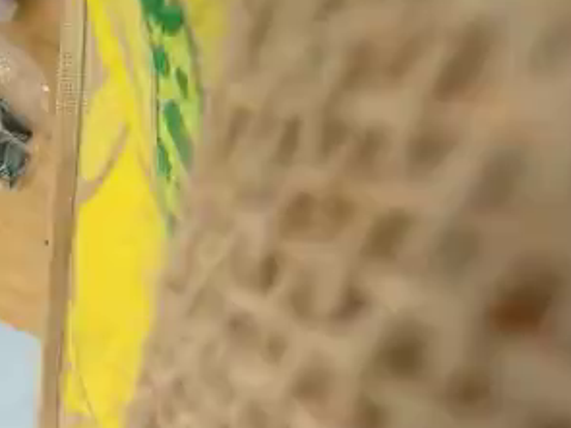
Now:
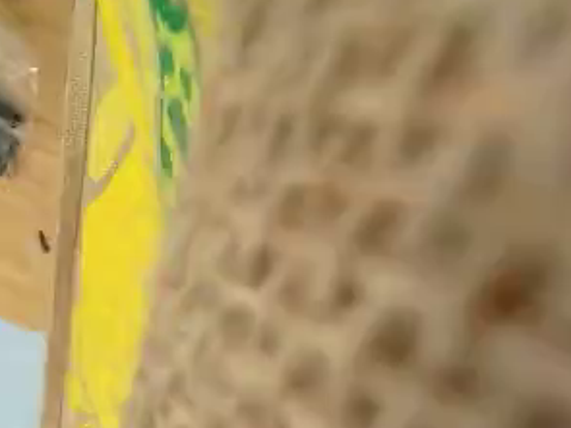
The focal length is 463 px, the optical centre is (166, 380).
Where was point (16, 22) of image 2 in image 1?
[29, 43]
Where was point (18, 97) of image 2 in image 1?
[30, 114]
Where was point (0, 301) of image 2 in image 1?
[7, 307]
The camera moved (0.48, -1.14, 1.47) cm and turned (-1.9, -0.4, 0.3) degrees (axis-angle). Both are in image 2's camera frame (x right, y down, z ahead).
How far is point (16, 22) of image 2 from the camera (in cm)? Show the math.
Match in image 1: (29, 43)
Lens distortion: small
With the camera's turn undone = (29, 43) rotated by (1.9, 0.4, -0.3) degrees = (27, 20)
Parallax in x = 27 - 16 = 11 px
Pixels from centre = 27 - 166 = -139 px
Depth = (focal length * move right - pixels from centre * move ahead) / parallax = (463 * 0.48 - (-139) * 1.47) / 11 = (222.24 - (-204.33)) / 11 = 426.57 / 11 = 38.8 cm
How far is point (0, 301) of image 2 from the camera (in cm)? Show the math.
Match in image 1: (7, 307)
Lens distortion: small
With the camera's turn undone = (7, 307) rotated by (1.9, 0.4, -0.3) degrees = (9, 292)
Parallax in x = 9 - 0 = 9 px, too small to triangulate
Depth ≈ 49.1 cm
